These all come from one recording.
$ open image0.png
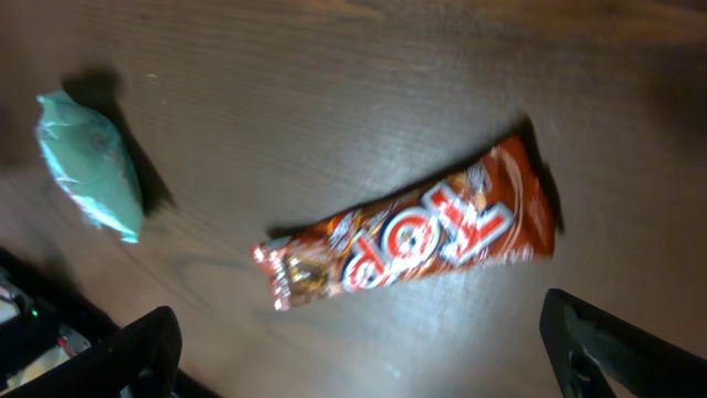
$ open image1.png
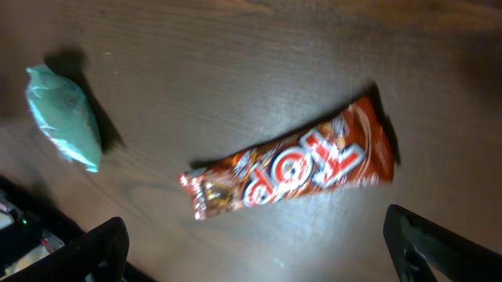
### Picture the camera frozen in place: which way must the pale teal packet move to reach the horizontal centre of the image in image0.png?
right

